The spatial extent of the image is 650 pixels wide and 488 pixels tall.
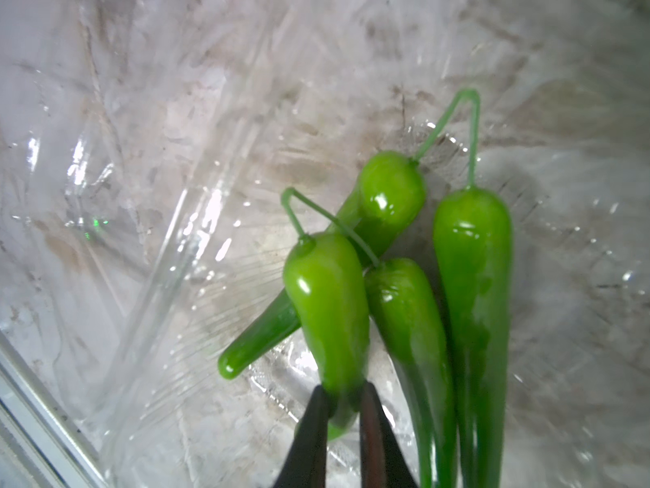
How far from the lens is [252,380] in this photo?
0.140 m

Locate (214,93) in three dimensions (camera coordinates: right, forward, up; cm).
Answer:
(-4.6, 12.0, 6.0)

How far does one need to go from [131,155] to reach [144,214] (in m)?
0.027

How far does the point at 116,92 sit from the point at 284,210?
99 mm

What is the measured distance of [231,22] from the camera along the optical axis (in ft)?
0.367

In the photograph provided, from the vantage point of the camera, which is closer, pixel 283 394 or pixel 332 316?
pixel 332 316

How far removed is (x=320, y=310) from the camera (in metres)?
0.075

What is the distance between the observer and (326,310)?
7.5cm

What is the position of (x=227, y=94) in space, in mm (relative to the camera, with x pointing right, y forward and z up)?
(-40, 118, 59)

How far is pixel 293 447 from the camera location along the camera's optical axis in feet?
0.224

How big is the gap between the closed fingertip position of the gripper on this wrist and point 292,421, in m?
0.058

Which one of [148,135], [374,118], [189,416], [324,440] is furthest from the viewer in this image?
[189,416]

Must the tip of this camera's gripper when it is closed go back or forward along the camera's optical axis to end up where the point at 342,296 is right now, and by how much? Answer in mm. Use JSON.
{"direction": "back", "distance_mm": 20}

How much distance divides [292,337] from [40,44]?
0.186m

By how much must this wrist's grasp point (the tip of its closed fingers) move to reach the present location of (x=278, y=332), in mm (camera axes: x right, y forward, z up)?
(-24, 7, 20)

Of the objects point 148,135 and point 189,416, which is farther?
point 189,416

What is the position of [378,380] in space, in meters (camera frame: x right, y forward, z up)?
(0.024, 0.118, -0.056)

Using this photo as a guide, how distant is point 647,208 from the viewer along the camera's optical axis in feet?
0.255

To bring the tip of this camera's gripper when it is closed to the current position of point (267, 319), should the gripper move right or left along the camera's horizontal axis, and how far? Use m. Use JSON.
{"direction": "left", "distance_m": 0.029}

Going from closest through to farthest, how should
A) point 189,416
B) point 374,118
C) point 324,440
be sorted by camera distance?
point 324,440 < point 374,118 < point 189,416

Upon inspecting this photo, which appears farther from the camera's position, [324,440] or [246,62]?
[246,62]

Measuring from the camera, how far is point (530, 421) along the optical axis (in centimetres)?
10.0

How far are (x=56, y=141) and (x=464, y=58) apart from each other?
20.1 centimetres

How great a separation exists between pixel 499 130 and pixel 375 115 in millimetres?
42

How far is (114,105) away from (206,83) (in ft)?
0.176

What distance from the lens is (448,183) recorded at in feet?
0.313

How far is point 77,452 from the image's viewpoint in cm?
20.3
